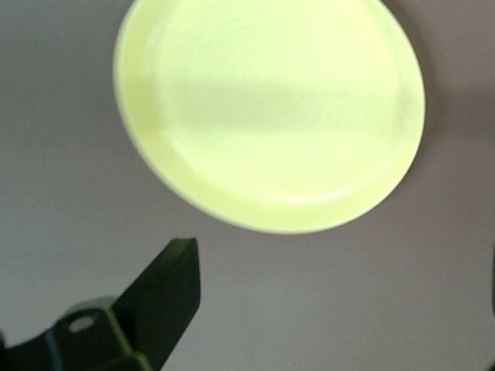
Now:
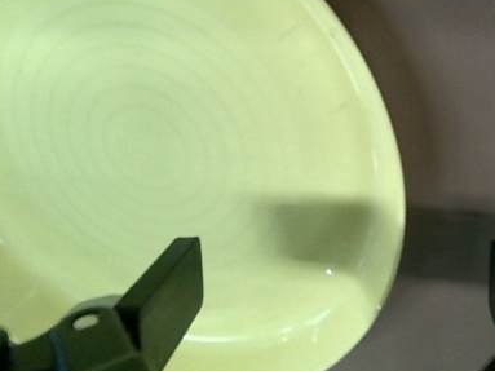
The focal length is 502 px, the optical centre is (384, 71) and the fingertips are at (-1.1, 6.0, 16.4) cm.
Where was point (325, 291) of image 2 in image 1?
[388, 150]
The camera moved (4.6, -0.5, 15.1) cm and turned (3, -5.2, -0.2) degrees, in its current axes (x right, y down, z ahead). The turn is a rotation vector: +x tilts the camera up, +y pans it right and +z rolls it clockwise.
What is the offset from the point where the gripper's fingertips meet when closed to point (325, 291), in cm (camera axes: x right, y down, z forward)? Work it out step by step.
Match in image 1: (388, 150)
Lens distortion: small
With the camera's turn undone = (388, 150) rotated by (-3, 5.2, 0.2) degrees = (434, 178)
Parallax in y = 178 - 291 = -113 px
Pixels from centre = 178 - 71 = 107 px
Depth = (focal length * move down - pixels from centre * move ahead) / parallax = (502 * (-0.5) - 107 * 15.1) / (-113) = (-251 - 1615.7) / (-113) = -1866.7 / (-113) = 16.5 cm
Right of the camera = (x - centre x) * depth / focal length = (325 - 384) * 16.5 / 502 = -1.9 cm
Down from the camera = (y - centre y) * depth / focal length = (291 - 71) * 16.5 / 502 = 7.2 cm
From the fingertips = (right, down, depth) - fingertips = (-1.9, 7.2, 16.5) - (-1.1, 6.0, 16.4) = (-0.8, 1.2, 0.1) cm
Between the fingers? maybe
